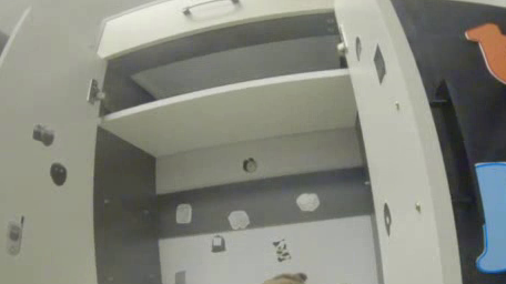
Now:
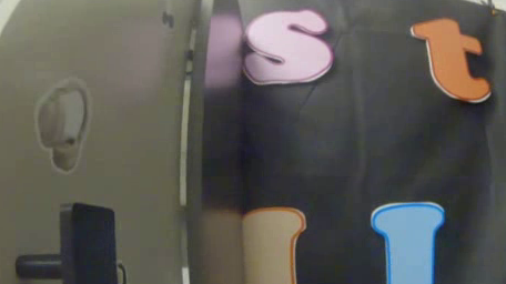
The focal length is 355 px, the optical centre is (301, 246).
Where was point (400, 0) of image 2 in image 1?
[450, 10]
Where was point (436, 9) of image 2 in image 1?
[479, 16]
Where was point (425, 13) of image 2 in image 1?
[472, 20]
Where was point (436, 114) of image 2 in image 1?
[496, 98]
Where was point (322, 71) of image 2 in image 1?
hidden
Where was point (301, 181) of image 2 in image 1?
hidden
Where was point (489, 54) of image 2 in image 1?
out of view
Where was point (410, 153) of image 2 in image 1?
[483, 127]
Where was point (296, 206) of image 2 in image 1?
hidden
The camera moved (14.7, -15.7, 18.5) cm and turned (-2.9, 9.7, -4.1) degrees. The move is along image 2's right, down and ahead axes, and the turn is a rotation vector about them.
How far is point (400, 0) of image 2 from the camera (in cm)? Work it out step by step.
Match in image 1: (450, 10)
Lens distortion: too large to triangulate
Depth by eye ≈ 67.8 cm
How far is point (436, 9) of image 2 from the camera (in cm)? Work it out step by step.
Match in image 1: (479, 16)
Lens distortion: too large to triangulate
Depth by eye ≈ 68.8 cm
